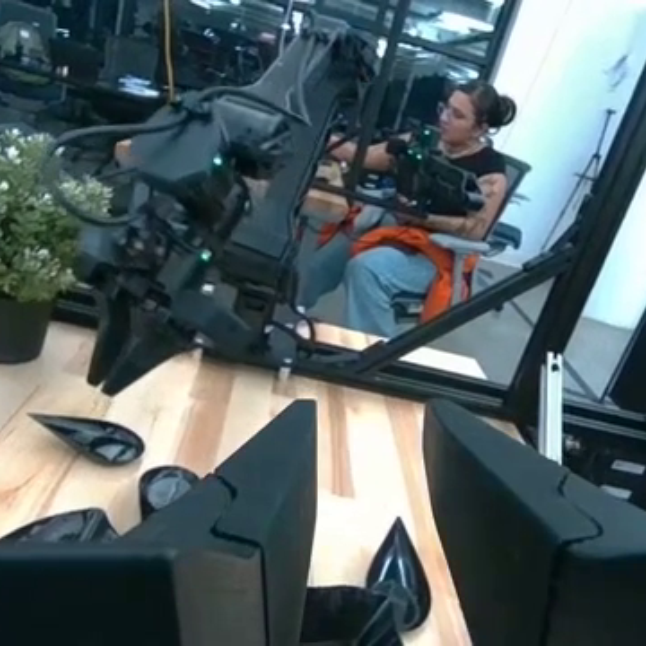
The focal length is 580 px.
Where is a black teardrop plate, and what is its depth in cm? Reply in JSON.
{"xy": [99, 438], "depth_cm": 50.0}
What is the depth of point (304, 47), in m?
0.568
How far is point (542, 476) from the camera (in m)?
0.073
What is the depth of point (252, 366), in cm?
71.6
